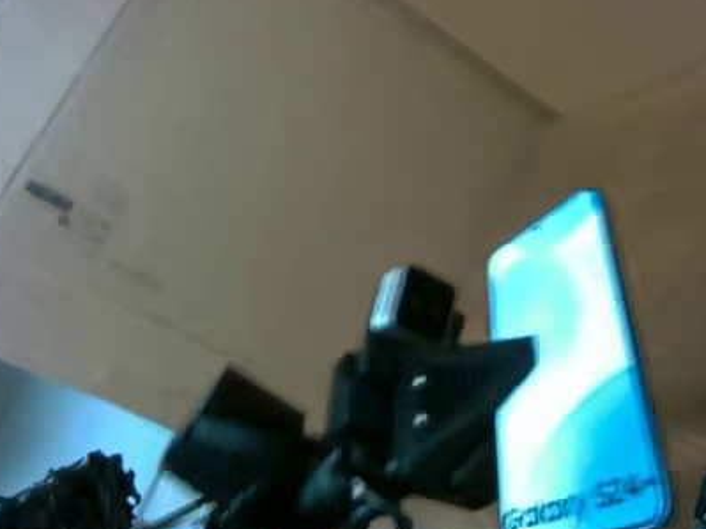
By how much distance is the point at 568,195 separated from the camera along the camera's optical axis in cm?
73.5

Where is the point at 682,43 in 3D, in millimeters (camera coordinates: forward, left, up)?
(581, -355, 239)

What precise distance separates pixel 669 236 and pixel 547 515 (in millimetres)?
380

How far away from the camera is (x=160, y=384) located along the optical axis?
3.049 ft

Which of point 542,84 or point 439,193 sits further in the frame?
point 439,193

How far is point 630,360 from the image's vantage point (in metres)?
0.205

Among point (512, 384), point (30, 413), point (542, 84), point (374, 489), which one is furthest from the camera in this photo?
point (30, 413)

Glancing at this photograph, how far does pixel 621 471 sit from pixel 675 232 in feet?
1.227

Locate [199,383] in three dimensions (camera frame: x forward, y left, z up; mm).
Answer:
(938, 240, -188)

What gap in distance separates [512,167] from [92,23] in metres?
0.700

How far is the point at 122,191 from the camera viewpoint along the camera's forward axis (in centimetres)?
90.7

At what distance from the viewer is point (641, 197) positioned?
0.571 metres

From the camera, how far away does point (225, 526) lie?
34.0cm

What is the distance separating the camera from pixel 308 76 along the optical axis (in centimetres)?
95.4

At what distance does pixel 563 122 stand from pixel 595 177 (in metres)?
0.232

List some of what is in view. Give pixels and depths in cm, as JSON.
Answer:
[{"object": "phone", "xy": [575, 368], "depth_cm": 22.4}]

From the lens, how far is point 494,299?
28.8 cm

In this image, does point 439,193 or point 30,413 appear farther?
point 30,413
